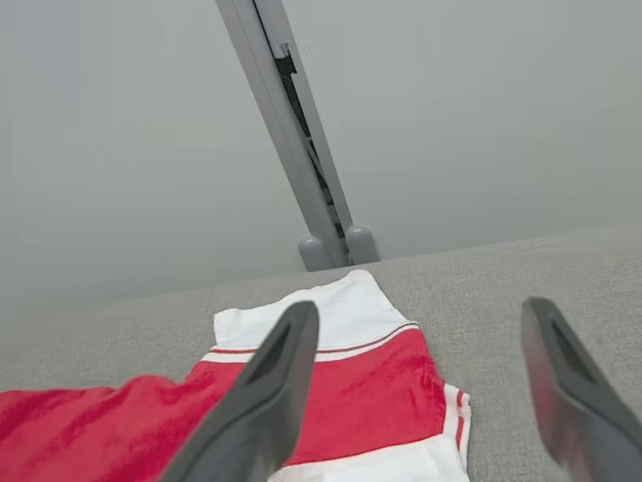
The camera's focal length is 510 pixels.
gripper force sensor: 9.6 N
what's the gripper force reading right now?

9.6 N

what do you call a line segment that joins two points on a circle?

it's called a chord.

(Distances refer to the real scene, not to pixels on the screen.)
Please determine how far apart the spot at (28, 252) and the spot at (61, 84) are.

My estimate is 29.4 centimetres.

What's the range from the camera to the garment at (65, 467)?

32.9 centimetres from the camera.

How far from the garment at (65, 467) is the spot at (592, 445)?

It's about 34.5 centimetres.

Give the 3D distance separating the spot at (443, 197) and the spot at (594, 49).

Around 26.2 centimetres.

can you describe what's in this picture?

a red and white piece of fabric lies on a grey textured surface between two dark gripper fingers, with a grey metal post and a plain pale backdrop behind it.

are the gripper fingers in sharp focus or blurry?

a bit blurry

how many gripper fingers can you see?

two

